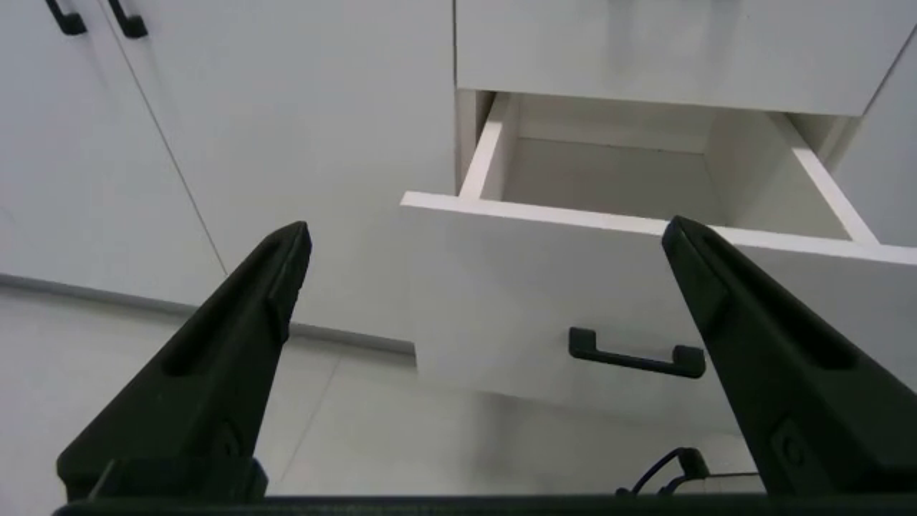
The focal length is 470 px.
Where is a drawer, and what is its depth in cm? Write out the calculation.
Pixel: (752, 55)
Edge pixels: (457, 58), (894, 58)
Size in the image = 894 - 457 = 437 px
Actual size ≈ 37.9 cm
Depth = focal length × actual size / size in the image = 470 × 37.9 / 437 = 40.8 cm
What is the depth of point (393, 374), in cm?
80.7
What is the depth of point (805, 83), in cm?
41.7
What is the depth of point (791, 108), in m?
0.432
